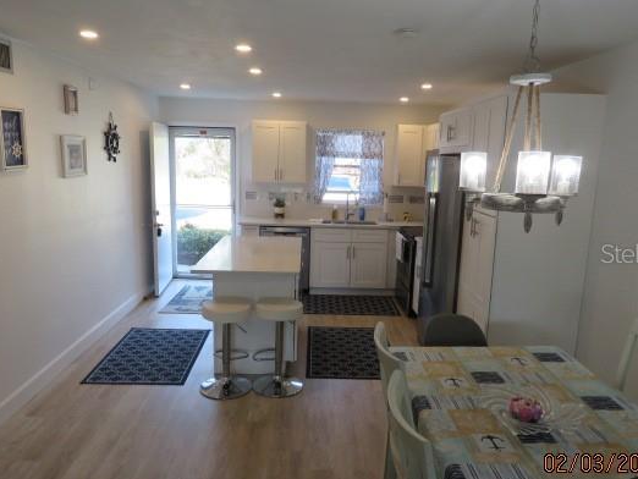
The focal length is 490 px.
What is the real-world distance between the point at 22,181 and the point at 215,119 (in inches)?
131

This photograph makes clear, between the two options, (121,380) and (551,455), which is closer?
(551,455)

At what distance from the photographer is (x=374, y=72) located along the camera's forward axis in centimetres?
400

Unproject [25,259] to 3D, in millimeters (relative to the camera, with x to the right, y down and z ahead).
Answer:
(-1979, 138, 3325)

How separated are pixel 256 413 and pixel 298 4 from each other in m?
2.48

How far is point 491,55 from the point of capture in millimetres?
3251

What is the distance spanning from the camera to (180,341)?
444 cm

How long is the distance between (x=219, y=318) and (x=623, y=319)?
2.60 meters

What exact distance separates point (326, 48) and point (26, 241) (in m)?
2.38

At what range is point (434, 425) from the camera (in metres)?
1.75

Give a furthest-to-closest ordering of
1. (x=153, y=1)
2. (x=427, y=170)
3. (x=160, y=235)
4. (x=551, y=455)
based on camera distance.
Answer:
(x=160, y=235)
(x=427, y=170)
(x=153, y=1)
(x=551, y=455)

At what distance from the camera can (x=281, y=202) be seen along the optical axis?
6.39 meters

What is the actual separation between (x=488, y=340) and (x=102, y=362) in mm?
3032

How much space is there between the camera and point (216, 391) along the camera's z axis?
353 cm

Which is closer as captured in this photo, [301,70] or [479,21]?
[479,21]

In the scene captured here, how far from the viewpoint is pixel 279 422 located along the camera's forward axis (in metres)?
3.17

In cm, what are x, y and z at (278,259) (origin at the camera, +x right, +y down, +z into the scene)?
(-32, 16, 387)

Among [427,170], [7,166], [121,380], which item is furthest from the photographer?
[427,170]

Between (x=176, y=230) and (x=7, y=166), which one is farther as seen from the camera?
(x=176, y=230)

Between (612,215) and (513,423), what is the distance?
1982 mm

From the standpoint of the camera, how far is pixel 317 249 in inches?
237

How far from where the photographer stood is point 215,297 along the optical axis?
3636 millimetres

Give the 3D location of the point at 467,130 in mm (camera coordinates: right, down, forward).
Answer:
(1162, -854, 3847)
